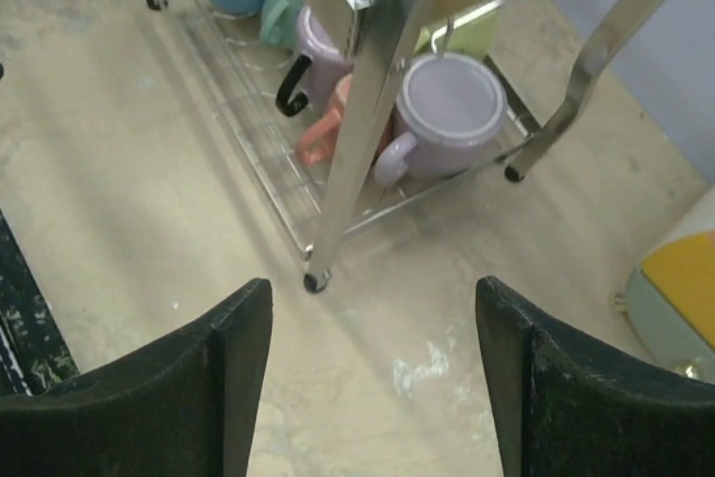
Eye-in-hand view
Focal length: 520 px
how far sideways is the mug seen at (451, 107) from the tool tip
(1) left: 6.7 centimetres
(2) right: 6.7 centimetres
2
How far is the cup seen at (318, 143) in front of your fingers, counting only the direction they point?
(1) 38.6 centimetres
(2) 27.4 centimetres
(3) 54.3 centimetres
2
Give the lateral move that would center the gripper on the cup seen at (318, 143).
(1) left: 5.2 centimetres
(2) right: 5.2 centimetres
1
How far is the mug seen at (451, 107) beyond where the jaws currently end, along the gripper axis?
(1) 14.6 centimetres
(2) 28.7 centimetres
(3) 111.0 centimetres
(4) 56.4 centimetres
2
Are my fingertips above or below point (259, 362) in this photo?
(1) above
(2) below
1
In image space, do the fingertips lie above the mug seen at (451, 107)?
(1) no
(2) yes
1
